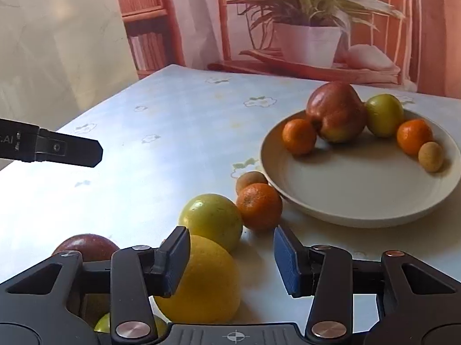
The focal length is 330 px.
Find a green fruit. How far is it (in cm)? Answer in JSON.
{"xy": [211, 216], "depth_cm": 23.1}
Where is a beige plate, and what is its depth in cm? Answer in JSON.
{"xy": [364, 182], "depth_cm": 28.9}
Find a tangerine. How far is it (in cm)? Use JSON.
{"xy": [414, 134], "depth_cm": 29.2}
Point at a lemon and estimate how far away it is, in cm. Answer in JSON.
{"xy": [206, 296], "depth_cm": 17.1}
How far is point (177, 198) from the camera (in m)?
0.319
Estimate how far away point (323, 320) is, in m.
0.061
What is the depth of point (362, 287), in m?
0.084
